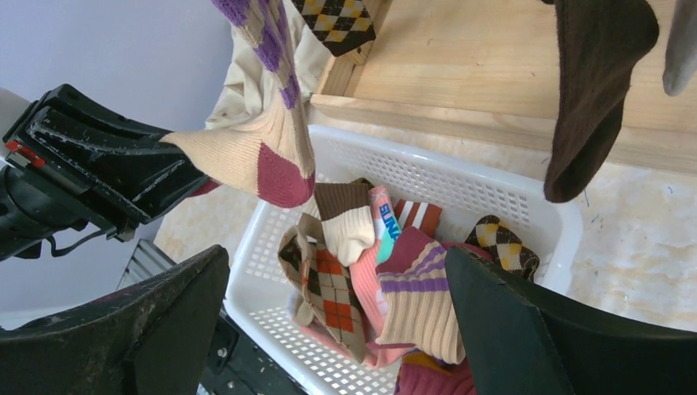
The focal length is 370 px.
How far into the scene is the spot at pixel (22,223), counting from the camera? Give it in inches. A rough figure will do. 10 in
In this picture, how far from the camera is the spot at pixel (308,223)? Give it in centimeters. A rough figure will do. 50 cm
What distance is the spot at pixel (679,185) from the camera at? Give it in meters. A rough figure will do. 0.33 m
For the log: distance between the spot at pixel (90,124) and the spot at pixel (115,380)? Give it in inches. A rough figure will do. 9 in
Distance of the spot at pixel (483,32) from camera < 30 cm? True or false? false
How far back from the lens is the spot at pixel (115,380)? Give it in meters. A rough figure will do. 0.07 m
